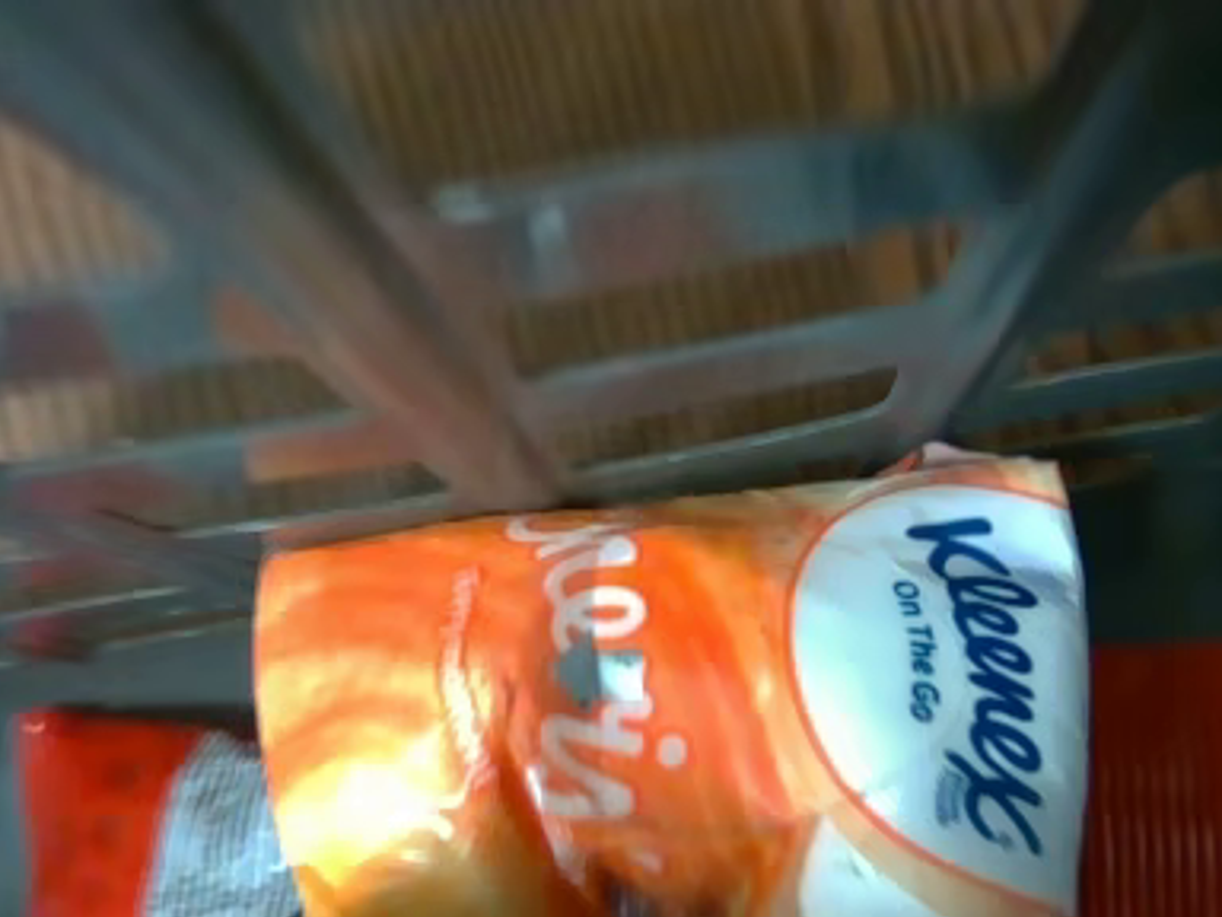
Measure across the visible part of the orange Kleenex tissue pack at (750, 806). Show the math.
Real size ≈ 5.9 cm
Edge pixels: (295, 876), (1082, 756)
Size in pixels = √((1082 - 295)² + (876 - 756)²) = 796 px
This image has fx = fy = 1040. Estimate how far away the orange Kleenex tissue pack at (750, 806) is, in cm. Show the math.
Depth = focal length · real size / size in pixels = 1040 · 5.9 / 796 = 7.7 cm
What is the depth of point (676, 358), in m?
0.064
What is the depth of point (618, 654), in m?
0.080
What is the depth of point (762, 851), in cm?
7.3
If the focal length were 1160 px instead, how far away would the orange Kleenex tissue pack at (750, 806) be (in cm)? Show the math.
Depth = focal length · real size / size in pixels = 1160 · 5.9 / 796 = 8.6 cm
